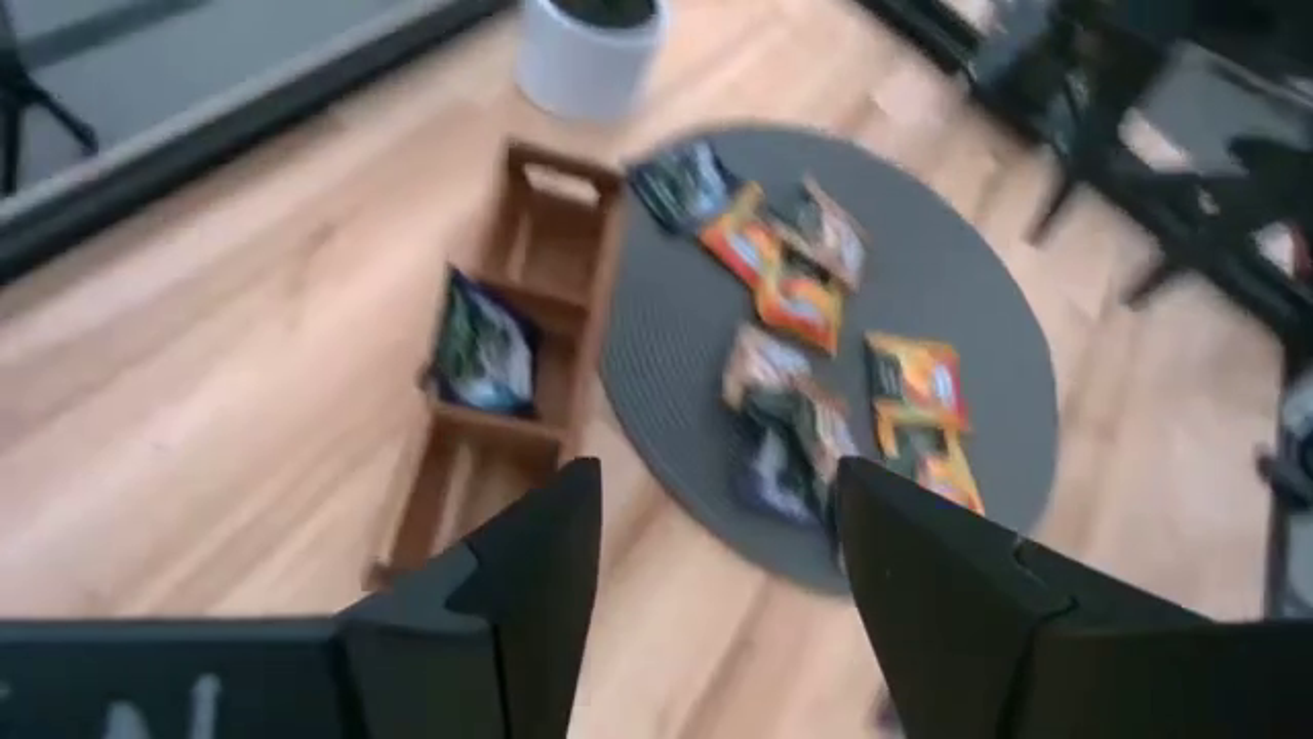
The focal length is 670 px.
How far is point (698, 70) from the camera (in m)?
0.542
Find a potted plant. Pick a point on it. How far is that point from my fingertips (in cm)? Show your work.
Where the fingertips would meet: pixel (723, 492), depth ≈ 11.0 cm
Potted plant: pixel (589, 40), depth ≈ 41.2 cm
Ahead = object depth − fingertip depth = 41.2 − 11.0 = 30.2 cm
Right of the fingertips ≈ -5.5 cm
Down from the fingertips ≈ -22.8 cm
Total distance = √(ahead² + right² + down²) = √(30.2² + (-5.5)² + (-22.8)²) = 38.2 cm
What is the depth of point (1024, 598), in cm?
6.1
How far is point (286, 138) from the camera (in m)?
0.395
